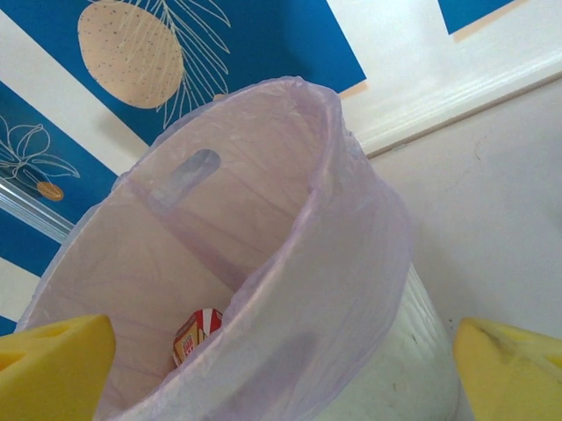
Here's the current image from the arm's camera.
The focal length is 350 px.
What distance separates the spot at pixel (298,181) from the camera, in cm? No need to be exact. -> 34 centimetres.
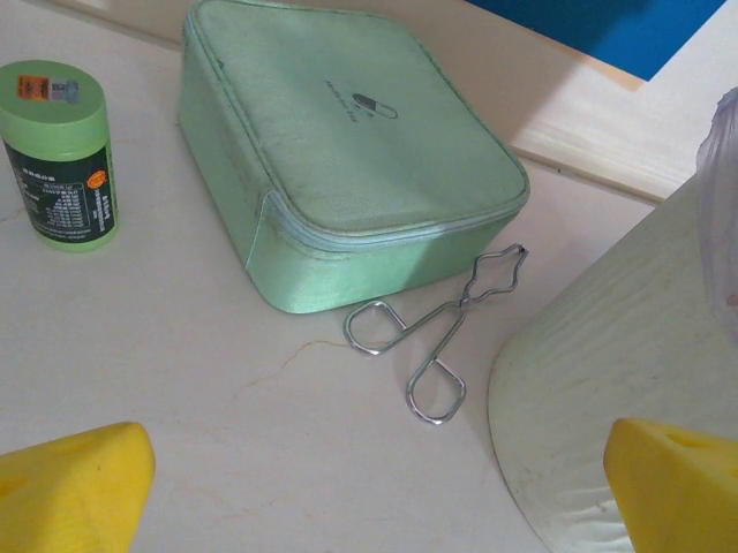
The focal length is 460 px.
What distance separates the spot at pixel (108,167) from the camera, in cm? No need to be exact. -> 27 centimetres.
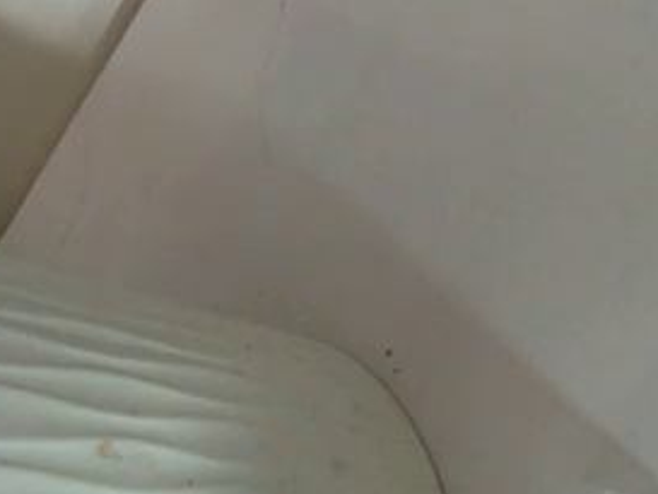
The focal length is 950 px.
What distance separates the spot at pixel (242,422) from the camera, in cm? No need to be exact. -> 27 centimetres.
